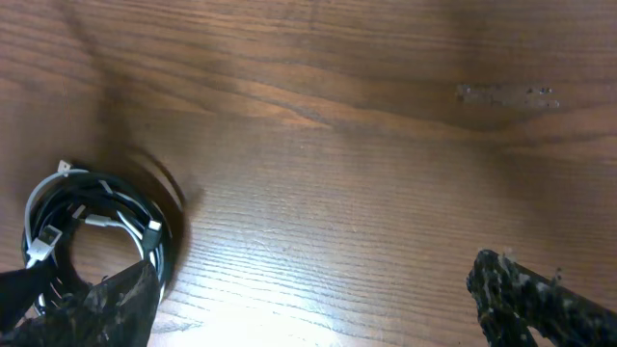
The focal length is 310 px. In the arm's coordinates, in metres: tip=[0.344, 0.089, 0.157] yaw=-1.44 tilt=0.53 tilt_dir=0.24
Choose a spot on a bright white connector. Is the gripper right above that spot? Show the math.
Bright white connector: at (43, 244)
Spot straight below the gripper: (319, 233)
Offset right in the image ≈ -0.220 m
Offset up in the image ≈ -0.010 m
Image right, in the arm's axes = (cos(yaw), sin(yaw)) = (cos(-1.44), sin(-1.44)) = (0.130, -0.991)
Image up, in the arm's axes = (-sin(yaw), cos(yaw)) = (0.991, 0.130)
Move = offset right × image right + offset up × image up = -0.220 × (0.130, -0.991) + (-0.010) × (0.991, 0.130) = (-0.039, 0.217) m
Goal = tip + move = (0.344, 0.089) + (-0.039, 0.217) = (0.305, 0.306) m
Distance to move = √((-0.039)² + 0.217²) = 0.220 m
Lined up (within 0.02 m)? 0.220 ≥ 0.02, so no
